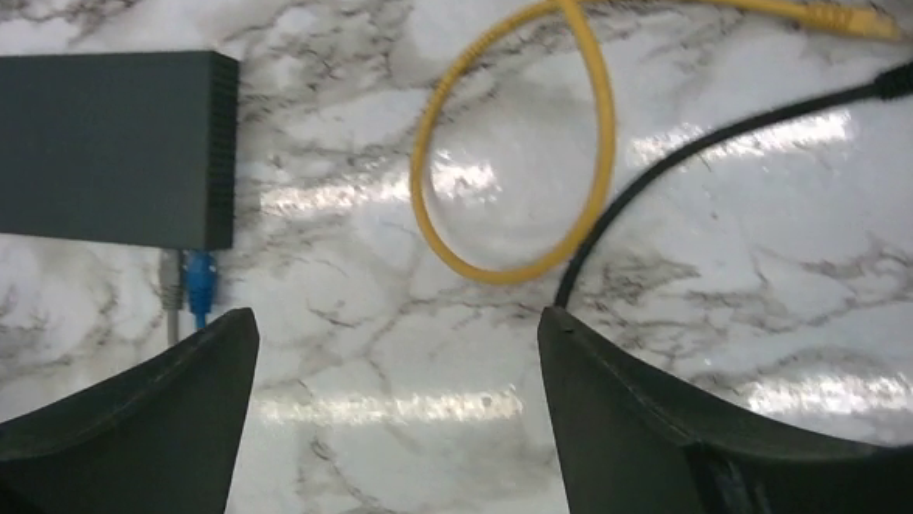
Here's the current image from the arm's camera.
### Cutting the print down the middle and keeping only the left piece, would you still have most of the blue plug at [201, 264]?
Yes

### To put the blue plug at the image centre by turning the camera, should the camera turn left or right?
Left

